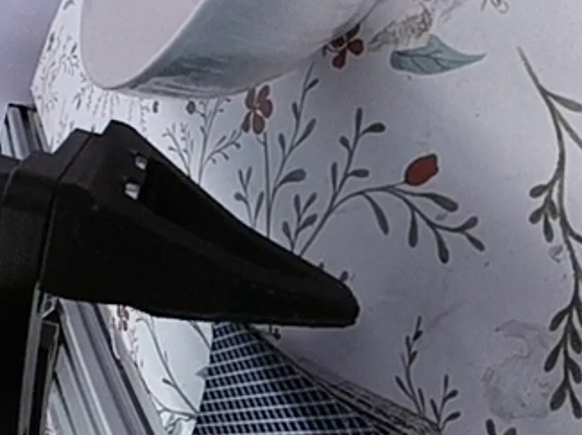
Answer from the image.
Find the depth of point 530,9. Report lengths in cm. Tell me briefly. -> The camera is 13.6 cm from point 530,9.
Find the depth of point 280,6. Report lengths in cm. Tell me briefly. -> The camera is 13.3 cm from point 280,6.
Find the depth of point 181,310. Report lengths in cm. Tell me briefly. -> The camera is 12.3 cm from point 181,310.
